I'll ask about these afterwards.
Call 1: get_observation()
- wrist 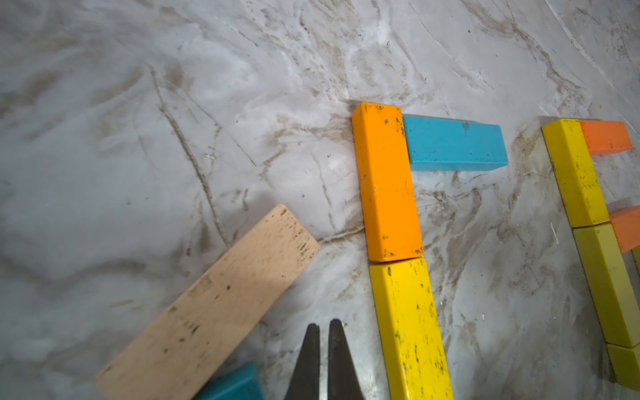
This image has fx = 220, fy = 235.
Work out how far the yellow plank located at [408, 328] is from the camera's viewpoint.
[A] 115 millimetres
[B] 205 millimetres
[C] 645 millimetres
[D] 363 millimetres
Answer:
[A]
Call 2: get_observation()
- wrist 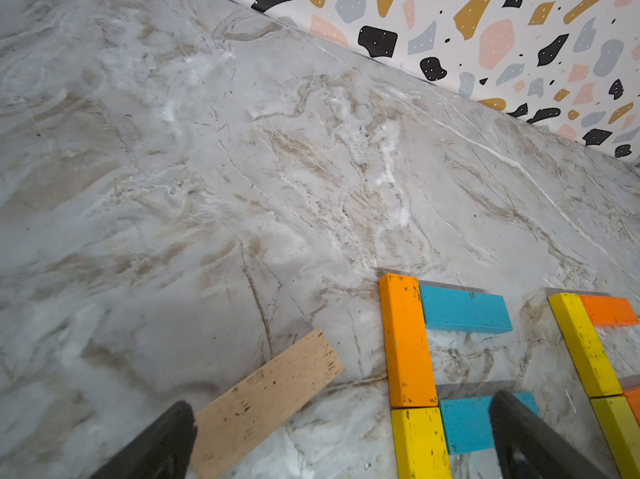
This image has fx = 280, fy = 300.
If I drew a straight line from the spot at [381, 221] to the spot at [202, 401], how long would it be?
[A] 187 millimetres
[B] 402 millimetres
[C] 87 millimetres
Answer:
[A]
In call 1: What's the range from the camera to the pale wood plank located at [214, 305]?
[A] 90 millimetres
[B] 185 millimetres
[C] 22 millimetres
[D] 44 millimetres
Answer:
[A]
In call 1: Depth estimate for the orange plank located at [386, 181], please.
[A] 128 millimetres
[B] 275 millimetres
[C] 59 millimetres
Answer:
[A]
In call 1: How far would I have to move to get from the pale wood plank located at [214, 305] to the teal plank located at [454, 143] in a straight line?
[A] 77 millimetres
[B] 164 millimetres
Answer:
[B]
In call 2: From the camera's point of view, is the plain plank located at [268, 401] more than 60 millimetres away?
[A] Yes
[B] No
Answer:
[A]
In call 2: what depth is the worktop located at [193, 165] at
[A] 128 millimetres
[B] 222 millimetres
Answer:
[B]
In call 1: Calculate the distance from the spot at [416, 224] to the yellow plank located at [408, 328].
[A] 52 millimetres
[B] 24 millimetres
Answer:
[A]
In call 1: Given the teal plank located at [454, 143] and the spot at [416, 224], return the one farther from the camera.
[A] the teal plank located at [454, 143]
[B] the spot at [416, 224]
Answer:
[A]
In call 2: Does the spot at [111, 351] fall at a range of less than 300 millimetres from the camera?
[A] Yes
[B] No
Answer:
[A]
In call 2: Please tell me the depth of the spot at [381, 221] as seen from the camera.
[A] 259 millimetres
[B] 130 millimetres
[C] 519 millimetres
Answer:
[A]
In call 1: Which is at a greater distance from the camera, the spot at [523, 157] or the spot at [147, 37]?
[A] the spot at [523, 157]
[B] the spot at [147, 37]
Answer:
[A]
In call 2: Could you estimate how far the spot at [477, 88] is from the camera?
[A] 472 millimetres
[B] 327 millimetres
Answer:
[A]
